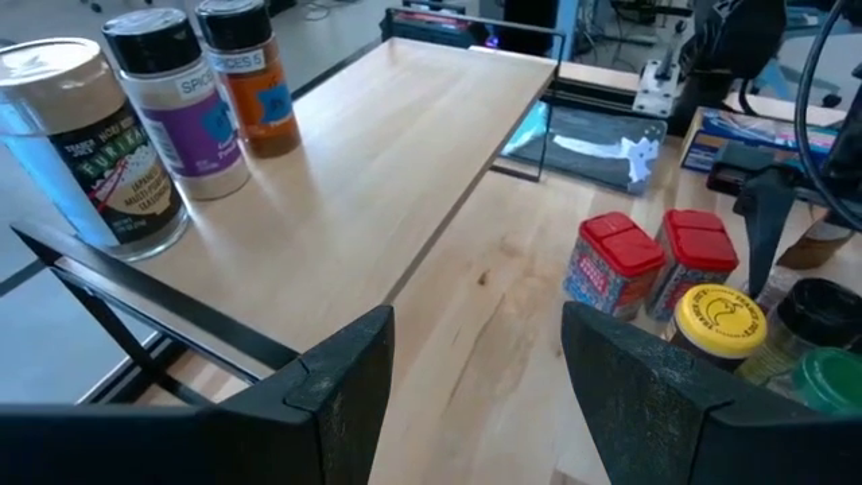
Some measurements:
> Work out how far the gripper fingertips are from the tan lid at <61, 93>. [millimeters]
219 mm
> need to line up on the green-lidded jar at <822, 383>, how much each way
[millimeters]
204 mm right and 97 mm down
> What do the fingertips have to move, sideways, up/down and forward/back, to reach the yellow-lidded jar at <717, 328>, in millimeters?
162 mm right, 82 mm down and 135 mm forward
